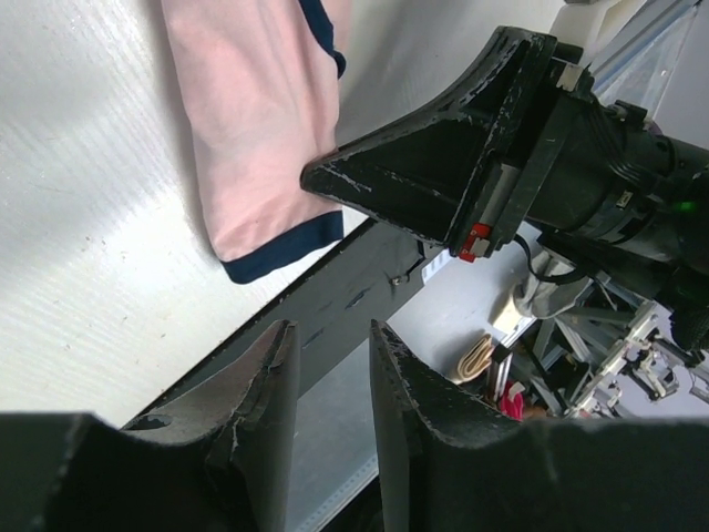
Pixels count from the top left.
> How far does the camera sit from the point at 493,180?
approx. 208 millimeters
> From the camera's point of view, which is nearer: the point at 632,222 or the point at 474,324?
the point at 632,222
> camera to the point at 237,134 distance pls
approx. 201 millimeters
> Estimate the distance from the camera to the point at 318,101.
approx. 219 millimeters
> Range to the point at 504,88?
approx. 203 millimeters
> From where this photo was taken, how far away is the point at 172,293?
approx. 245 millimeters
